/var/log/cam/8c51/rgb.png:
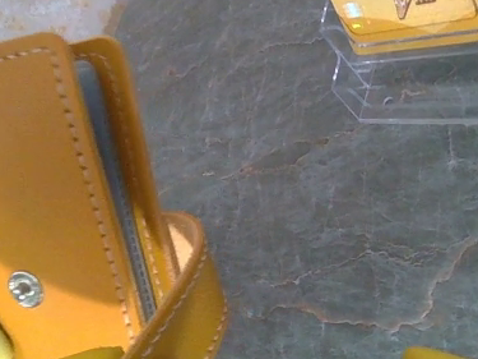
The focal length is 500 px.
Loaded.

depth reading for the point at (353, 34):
26.7 cm
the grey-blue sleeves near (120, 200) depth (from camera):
10.7 cm
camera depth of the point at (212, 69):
43.2 cm
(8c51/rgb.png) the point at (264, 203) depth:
32.8 cm
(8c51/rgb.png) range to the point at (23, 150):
10.5 cm
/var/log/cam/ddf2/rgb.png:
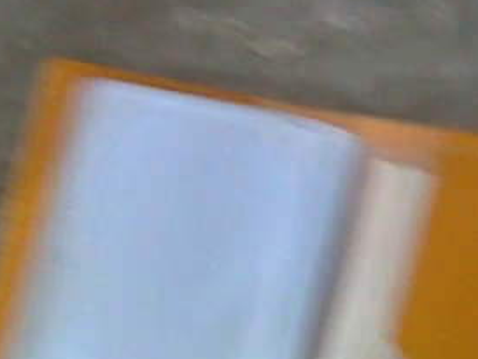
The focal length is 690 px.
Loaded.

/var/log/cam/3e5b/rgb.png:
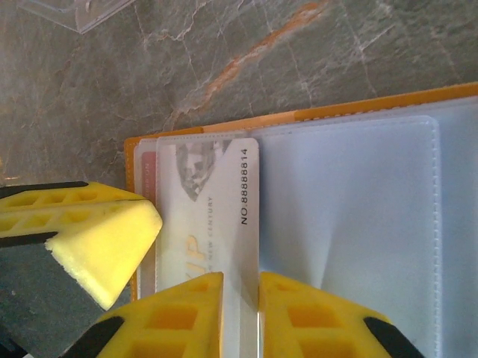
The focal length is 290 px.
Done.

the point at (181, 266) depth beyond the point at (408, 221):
4.9 cm
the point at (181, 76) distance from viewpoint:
12.6 cm
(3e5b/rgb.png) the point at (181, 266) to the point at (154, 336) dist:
6.3 cm
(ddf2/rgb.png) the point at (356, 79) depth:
14.8 cm
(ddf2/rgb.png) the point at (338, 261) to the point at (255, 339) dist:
2.3 cm
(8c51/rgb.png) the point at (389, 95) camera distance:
28.3 cm
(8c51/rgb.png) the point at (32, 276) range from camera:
11.4 cm
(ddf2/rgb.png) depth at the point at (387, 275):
13.3 cm
